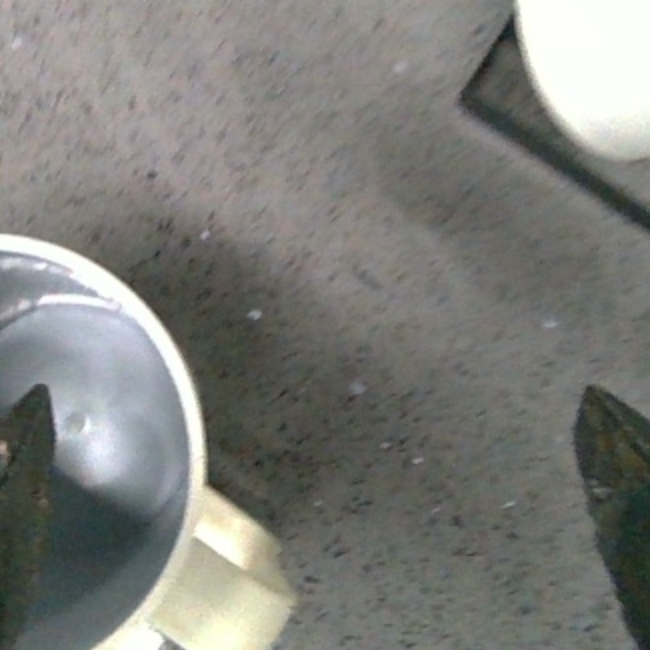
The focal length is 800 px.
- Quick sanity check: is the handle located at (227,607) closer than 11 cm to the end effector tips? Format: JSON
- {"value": true}
